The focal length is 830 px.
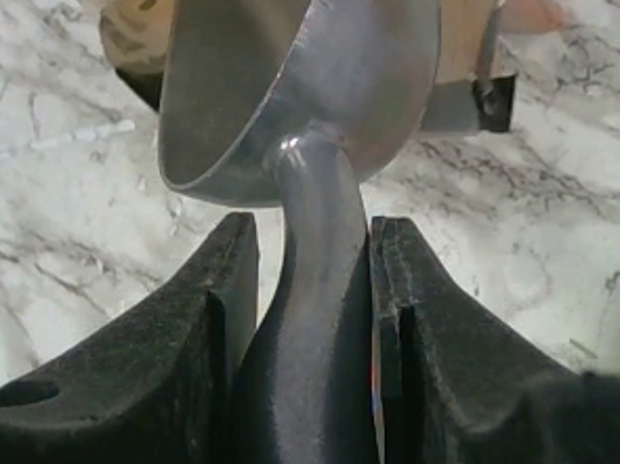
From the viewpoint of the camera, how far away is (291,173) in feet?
0.478

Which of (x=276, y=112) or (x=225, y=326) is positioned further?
(x=276, y=112)

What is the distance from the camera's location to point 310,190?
5.56 inches

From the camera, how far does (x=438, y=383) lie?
0.246 feet

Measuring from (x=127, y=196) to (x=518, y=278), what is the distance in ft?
0.664

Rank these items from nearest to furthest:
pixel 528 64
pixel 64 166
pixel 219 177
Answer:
1. pixel 219 177
2. pixel 528 64
3. pixel 64 166

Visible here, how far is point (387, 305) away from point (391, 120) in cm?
6.0

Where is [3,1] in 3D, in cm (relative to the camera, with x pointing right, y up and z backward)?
(-16.4, 12.4, -43.8)

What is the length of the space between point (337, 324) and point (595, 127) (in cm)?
28.4

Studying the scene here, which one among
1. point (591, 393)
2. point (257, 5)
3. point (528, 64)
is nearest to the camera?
point (591, 393)

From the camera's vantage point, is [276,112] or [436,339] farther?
[276,112]

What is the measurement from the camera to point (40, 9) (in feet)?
1.419

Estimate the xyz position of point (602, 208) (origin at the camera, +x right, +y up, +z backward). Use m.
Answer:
(0.133, 0.011, -0.370)

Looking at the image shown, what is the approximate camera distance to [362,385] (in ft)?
0.368

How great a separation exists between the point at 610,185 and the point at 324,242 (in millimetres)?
273

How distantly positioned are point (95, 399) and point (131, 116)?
370mm

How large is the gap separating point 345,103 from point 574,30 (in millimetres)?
248

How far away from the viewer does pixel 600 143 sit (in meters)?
0.365

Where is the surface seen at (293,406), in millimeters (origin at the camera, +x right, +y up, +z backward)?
(-2, -21, -106)

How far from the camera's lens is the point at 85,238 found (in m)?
0.448

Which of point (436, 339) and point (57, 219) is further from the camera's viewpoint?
point (57, 219)

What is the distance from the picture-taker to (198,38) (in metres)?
0.191

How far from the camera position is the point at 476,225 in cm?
38.8
